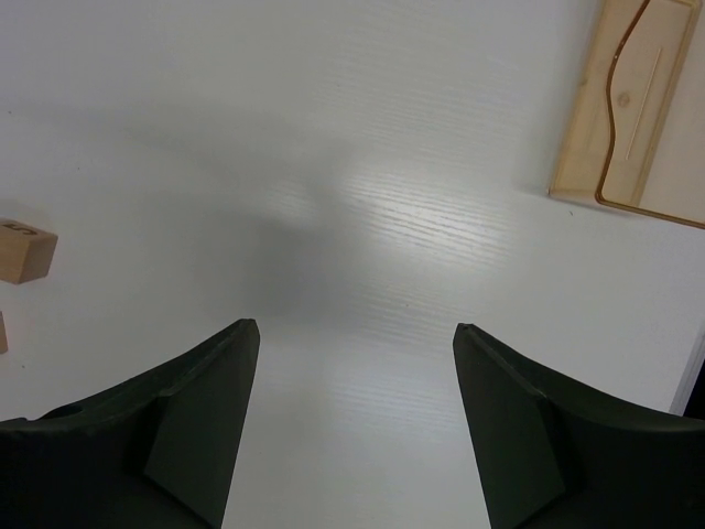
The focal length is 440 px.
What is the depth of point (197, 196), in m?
0.289
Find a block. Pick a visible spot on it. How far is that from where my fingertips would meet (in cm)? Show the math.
Where the fingertips would meet: pixel (352, 333), depth: about 14.9 cm
Block: pixel (22, 251), depth: about 25.9 cm
Forward = object depth - fingertip depth = 25.9 - 14.9 = 11.0 cm
Right of the fingertips: about -20.2 cm
Down from the fingertips: about -3.3 cm
Total distance = sqrt(forward^2 + right^2 + down^2) = sqrt(11.0^2 + (-20.2)^2 + (-3.3)^2) = 23.2 cm
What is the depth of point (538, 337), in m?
0.329
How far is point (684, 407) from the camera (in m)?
0.350
